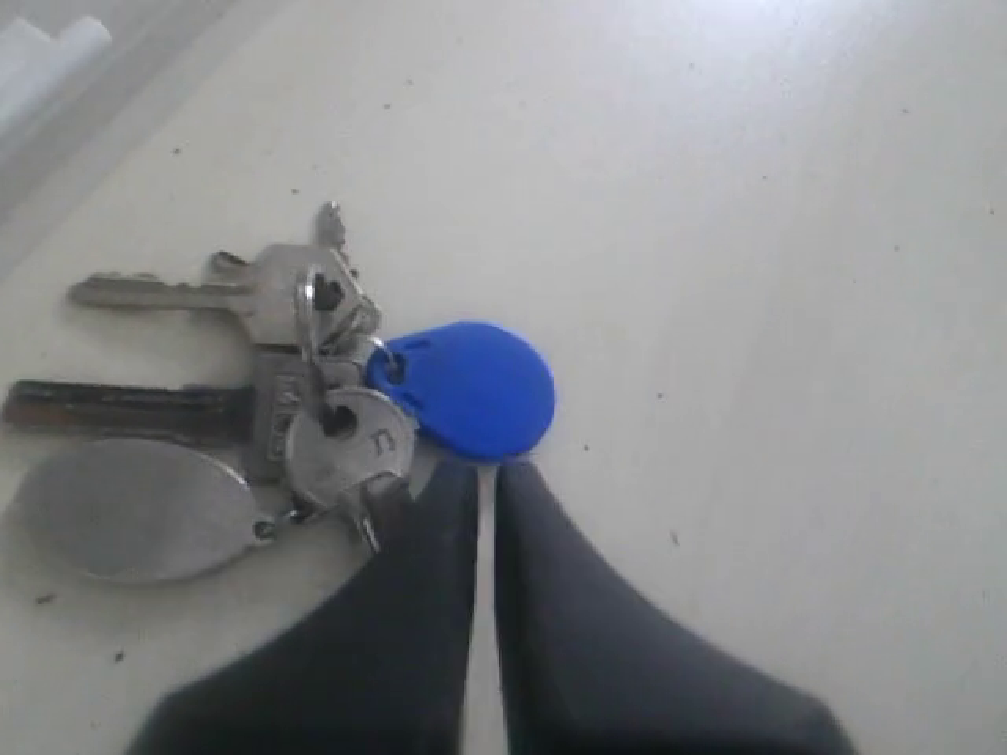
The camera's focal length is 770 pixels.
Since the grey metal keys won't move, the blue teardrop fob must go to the left in the image to meet it.
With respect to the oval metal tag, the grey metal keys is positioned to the right in the frame.
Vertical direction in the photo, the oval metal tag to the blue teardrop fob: up.
